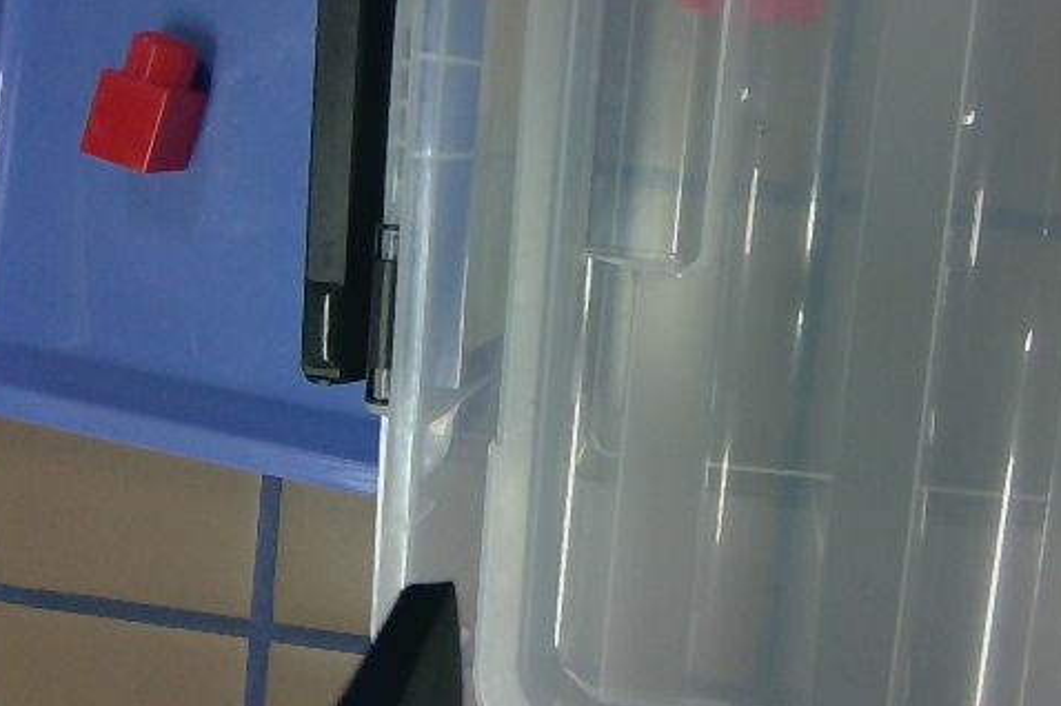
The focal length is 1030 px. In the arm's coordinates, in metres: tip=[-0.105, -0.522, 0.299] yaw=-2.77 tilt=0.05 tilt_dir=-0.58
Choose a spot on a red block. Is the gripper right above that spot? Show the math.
Red block: at (145, 114)
Going straight down, the gripper lands at: (742, 311)
Error right in the image ~ -0.251 m
Error up in the image ~ 0.092 m
Image right, in the arm's axes = (cos(yaw), sin(yaw)) = (cos(-2.77), sin(-2.77)) = (-0.932, -0.363)
Image up, in the arm's axes = (-sin(yaw), cos(yaw)) = (0.363, -0.932)
Move = error right * image right + error up * image up = -0.251 * (-0.932, -0.363) + 0.092 * (0.363, -0.932) = (0.267, 0.005) m
Goal = tip + move = (-0.105, -0.522) + (0.267, 0.005) = (0.162, -0.517) m
Distance to move = sqrt(0.267**2 + 0.005**2) = 0.267 m
Lined up (within 0.02 m)? 0.267 >= 0.02, so no
